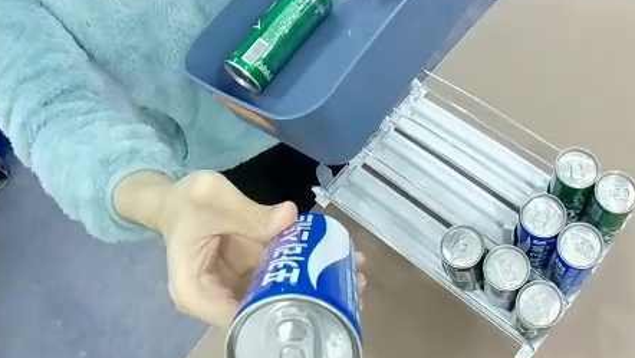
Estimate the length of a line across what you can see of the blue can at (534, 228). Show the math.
Physical size: about 4.4 cm
Edge pixels: (518, 222), (556, 236)
Apparent size = sqrt((556 - 518)^2 + (236 - 222)^2) = 40 px
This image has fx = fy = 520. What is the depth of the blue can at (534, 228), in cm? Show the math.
Depth = focal length * physical size / apparent size = 520 * 4.4 / 40 = 57.2 cm
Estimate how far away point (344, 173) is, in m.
0.769
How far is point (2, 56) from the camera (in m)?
0.427
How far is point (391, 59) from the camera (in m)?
0.443
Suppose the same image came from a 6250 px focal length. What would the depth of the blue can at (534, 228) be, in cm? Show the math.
Depth = focal length * physical size / apparent size = 6250 * 4.4 / 40 = 687.5 cm
